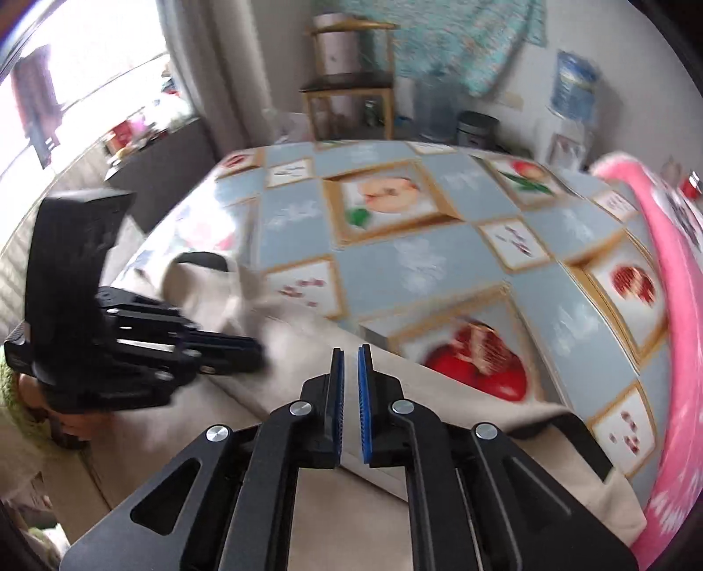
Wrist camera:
farther from viewpoint the surface at (324,451) vs the surface at (510,415): The surface at (510,415).
closer one (the surface at (202,276), the surface at (211,219)): The surface at (202,276).
greater camera distance (the surface at (330,294), the surface at (170,334)): The surface at (330,294).
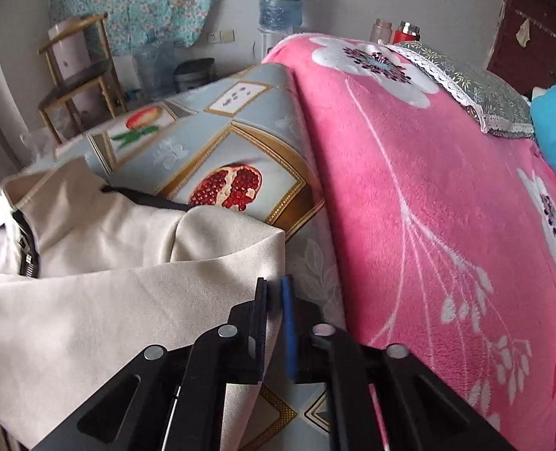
farther from viewpoint the surface at (140,138) vs the surface at (151,102): The surface at (151,102).
closer one (the surface at (304,360), the surface at (472,223)): The surface at (304,360).
greater camera distance (the surface at (415,141), the surface at (275,292)): The surface at (415,141).
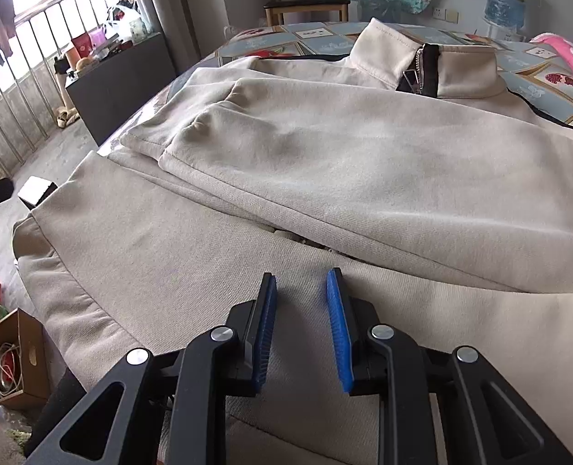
farther from viewpoint the surface at (286,307) vs the surface at (479,94): The surface at (479,94).
closer one (the surface at (381,266), the surface at (287,64)): The surface at (381,266).
greater camera distance (the surface at (281,323), the surface at (191,222)): The surface at (191,222).
